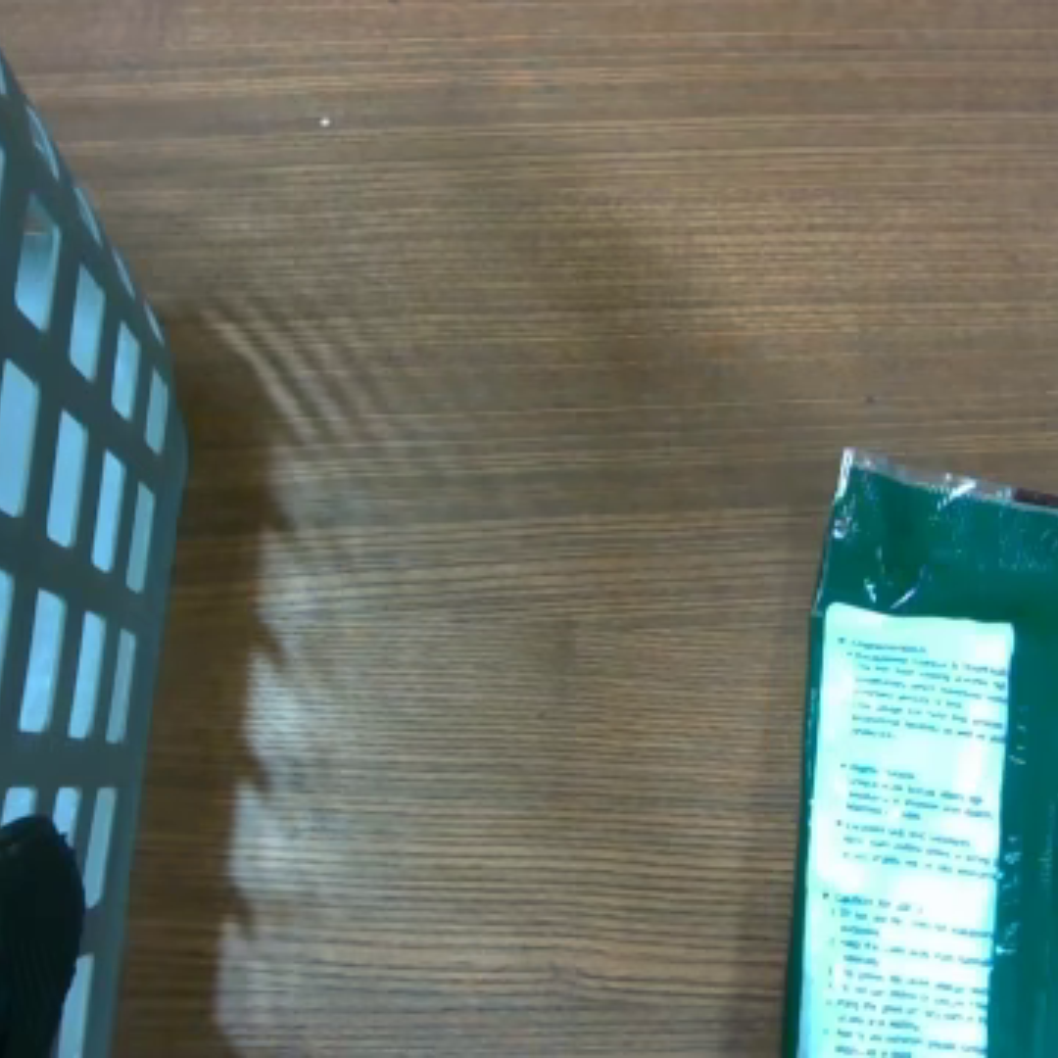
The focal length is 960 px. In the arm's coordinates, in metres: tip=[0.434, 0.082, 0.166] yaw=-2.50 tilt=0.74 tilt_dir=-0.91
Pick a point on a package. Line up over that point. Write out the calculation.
Package: at (1050, 680)
Where the gripper would land: (587, 834)
Offset right in the image ≈ 0.126 m
Offset up in the image ≈ 0.042 m
Image right, in the arm's axes = (cos(yaw), sin(yaw)) = (cos(-2.50), sin(-2.50)) = (-0.801, -0.598)
Image up, in the arm's axes = (-sin(yaw), cos(yaw)) = (0.598, -0.801)
Move = offset right × image right + offset up × image up = 0.126 × (-0.801, -0.598) + 0.042 × (0.598, -0.801) = (-0.076, -0.109) m
New position = tip + move = (0.434, 0.082) + (-0.076, -0.109) = (0.358, -0.027) m
Length of the move = √((-0.076)² + (-0.109)²) = 0.133 m
Already lined up (within 0.02 m)? 0.133 ≥ 0.02, so no
